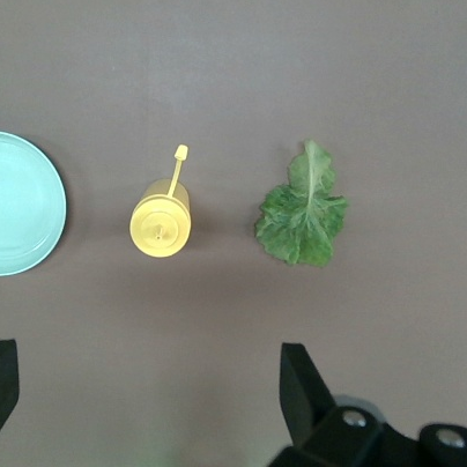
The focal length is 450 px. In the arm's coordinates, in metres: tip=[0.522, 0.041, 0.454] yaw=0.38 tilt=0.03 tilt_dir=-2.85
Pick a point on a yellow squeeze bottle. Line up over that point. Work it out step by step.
Yellow squeeze bottle: pixel (161, 217)
Going straight down, the gripper lands at: (179, 218)
Gap right in the picture: about -0.018 m
Gap up in the picture: about 0.002 m
Picture right, in the arm's axes = (cos(yaw), sin(yaw)) = (cos(0.38), sin(0.38)) = (0.929, 0.371)
Picture up, in the arm's axes = (-sin(yaw), cos(yaw)) = (-0.371, 0.929)
Move = gap right * picture right + gap up * picture up = -0.018 * (0.929, 0.371) + 0.002 * (-0.371, 0.929) = (-0.017, -0.005) m
New position = tip + move = (0.522, 0.041) + (-0.017, -0.005) = (0.505, 0.036) m
Length of the move = sqrt((-0.017)^2 + (-0.005)^2) = 0.018 m
Already lined up (within 0.02 m)? 0.018 < 0.02, so yes
